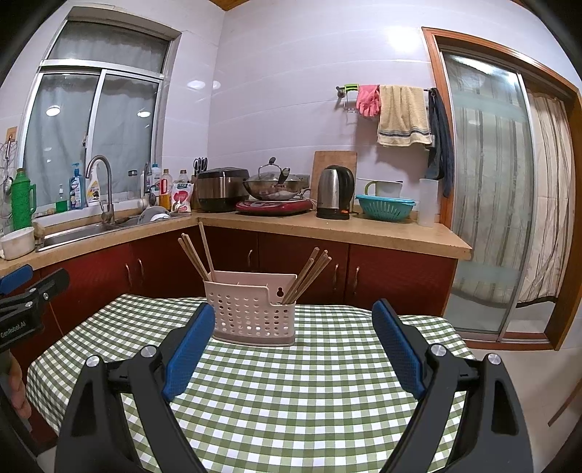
Which has more distance from the camera: point column 347, row 60 or point column 369, row 223?
(a) point column 369, row 223 (b) point column 347, row 60
b
Estimate depth: point column 342, row 76.
(a) 20.1 in (b) 41.7 in
b
please estimate depth for point column 138, row 211
(a) 31.8 in (b) 15.9 in (c) 45.0 in (d) 22.5 in
c
How far does point column 142, row 171 sit from point column 342, row 76?
(a) 89.4 in (b) 57.4 in
b
Which one's further back, point column 142, row 171 or point column 223, row 153?
(a) point column 142, row 171 (b) point column 223, row 153
b
